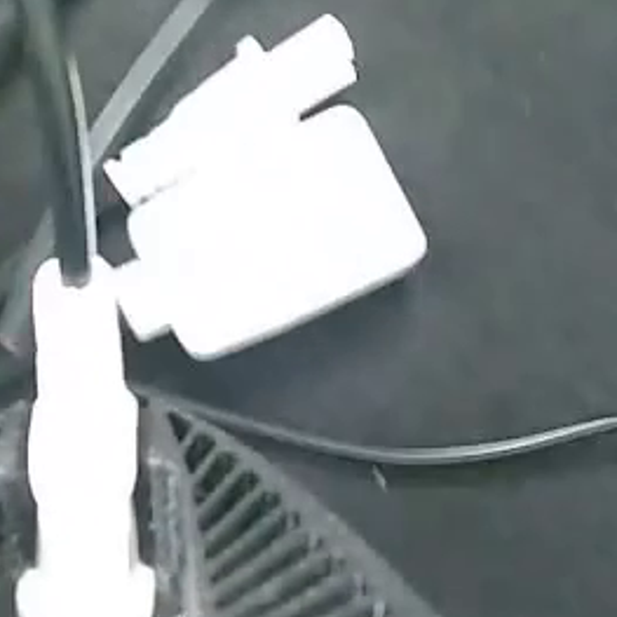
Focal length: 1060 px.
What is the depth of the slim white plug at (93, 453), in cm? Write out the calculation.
Actual size ≈ 1.3 cm
Opposite edges: (29, 453), (137, 453)
Size in pixels = 137 - 29 = 108 px
Depth = focal length · actual size / size in pixels = 1060 · 1.3 / 108 = 12.8 cm
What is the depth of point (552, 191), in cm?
21.7
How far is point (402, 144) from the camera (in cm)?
21.9
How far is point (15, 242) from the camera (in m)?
0.215
